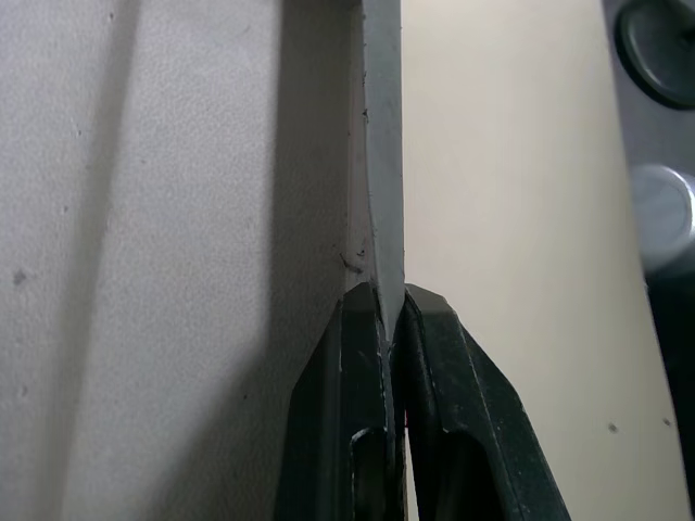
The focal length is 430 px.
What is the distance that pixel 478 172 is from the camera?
0.131 metres

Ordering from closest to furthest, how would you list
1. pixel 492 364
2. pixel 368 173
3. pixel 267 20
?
pixel 492 364 → pixel 368 173 → pixel 267 20

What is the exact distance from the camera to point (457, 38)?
142 millimetres

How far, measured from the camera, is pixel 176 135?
4.06 inches

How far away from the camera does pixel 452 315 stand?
76 millimetres

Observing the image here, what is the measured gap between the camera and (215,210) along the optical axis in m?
0.100

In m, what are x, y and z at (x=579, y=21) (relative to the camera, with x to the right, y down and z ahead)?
(0.088, -0.091, 0.161)

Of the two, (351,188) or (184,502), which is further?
(351,188)

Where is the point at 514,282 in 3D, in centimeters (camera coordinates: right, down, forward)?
(4.8, 0.6, 12.4)

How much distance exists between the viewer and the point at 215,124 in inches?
4.19

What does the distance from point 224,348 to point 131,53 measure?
77 millimetres

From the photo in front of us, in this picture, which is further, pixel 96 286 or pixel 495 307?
pixel 495 307

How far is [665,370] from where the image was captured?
0.426 feet

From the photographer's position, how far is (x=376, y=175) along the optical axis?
0.090 metres

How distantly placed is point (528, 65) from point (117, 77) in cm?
12.8

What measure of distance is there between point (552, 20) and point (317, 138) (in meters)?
0.110

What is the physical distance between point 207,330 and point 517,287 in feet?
0.281

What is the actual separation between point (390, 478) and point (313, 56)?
106 millimetres

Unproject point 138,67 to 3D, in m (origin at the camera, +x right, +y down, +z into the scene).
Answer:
(-0.051, -0.048, 0.105)

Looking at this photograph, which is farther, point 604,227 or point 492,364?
point 604,227

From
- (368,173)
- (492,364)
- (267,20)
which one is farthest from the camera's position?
(267,20)

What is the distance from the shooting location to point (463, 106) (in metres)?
0.135
